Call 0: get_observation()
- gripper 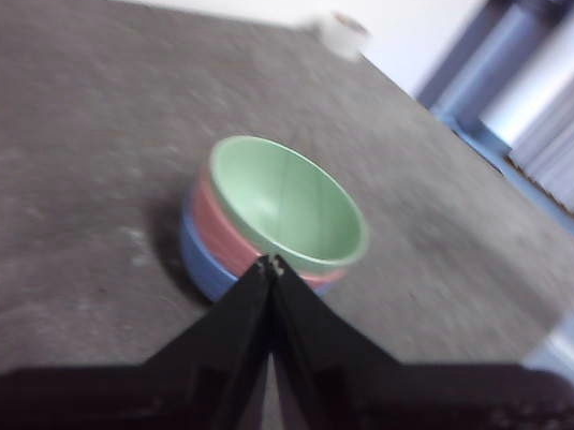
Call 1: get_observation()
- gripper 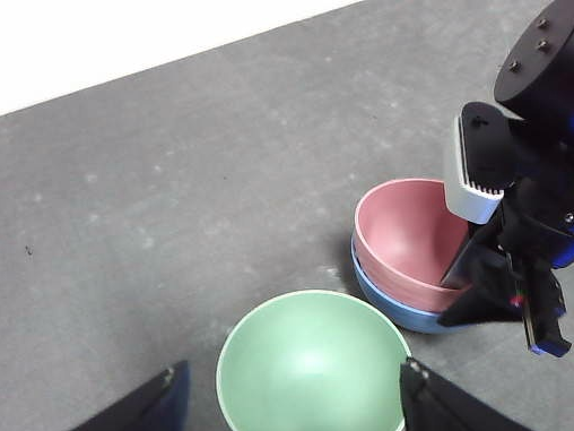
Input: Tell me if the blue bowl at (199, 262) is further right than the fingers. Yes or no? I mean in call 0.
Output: no
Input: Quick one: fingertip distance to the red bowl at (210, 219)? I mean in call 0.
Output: The fingertips are 9.2 in from the red bowl at (210, 219).
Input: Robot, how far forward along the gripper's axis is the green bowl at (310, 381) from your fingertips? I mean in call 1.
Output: Close to 10.8 in.
